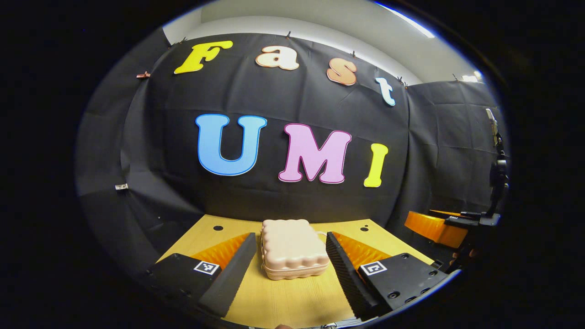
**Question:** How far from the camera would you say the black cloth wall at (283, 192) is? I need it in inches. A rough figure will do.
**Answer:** 29

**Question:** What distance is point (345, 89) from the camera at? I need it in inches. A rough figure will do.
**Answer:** 29

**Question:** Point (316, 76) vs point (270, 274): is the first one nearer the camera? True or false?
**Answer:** false

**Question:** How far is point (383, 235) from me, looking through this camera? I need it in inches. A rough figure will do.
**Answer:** 28

